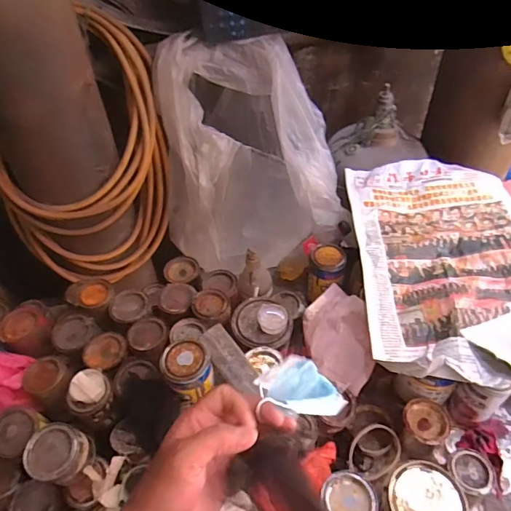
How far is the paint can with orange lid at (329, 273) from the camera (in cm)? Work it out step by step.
Opposite edges: (317, 246), (312, 302)
Actual size ~ 11.4 cm
Size in pixels = sqrt((317 - 312)**2 + (302 - 246)**2) = 56 px
Focal length ~ 430 px
Distance from the camera = focal length * actual size / size in pixels = 430 * 11.4 / 56 = 87.5 cm
